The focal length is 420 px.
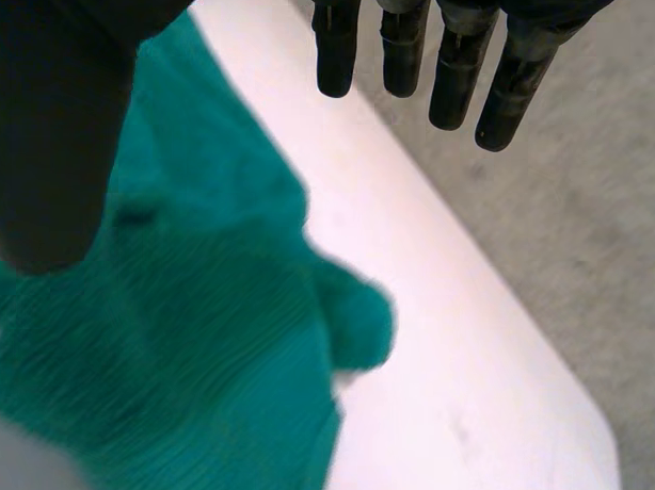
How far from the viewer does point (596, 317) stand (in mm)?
635

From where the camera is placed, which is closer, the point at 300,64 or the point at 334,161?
the point at 334,161

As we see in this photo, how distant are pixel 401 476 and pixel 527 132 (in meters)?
0.538

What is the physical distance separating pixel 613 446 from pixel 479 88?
0.565m

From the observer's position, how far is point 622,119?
570 mm

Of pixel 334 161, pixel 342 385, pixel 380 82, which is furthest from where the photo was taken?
pixel 380 82

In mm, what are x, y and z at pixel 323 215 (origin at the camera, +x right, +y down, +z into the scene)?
(-4, -28, 406)

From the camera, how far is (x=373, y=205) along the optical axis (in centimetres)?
50.0

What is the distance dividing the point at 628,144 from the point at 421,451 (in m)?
0.517

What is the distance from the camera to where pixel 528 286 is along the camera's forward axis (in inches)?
26.63

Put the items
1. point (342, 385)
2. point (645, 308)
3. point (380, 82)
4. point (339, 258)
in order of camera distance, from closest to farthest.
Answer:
point (342, 385) → point (339, 258) → point (645, 308) → point (380, 82)

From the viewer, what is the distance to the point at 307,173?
433mm

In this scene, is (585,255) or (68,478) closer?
(68,478)

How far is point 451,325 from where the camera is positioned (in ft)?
1.515

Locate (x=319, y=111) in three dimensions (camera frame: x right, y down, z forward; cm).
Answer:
(-1.1, -17.8, 55.6)

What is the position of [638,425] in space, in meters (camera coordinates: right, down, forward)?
(0.466, 0.271, 0.636)

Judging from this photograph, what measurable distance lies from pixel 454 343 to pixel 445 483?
6.24 inches

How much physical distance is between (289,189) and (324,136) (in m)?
0.172

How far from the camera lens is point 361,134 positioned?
0.617 m

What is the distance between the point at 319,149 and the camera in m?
0.486

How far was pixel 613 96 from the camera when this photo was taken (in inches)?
22.43

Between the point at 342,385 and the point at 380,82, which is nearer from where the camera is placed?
the point at 342,385

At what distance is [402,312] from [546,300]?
38.0cm
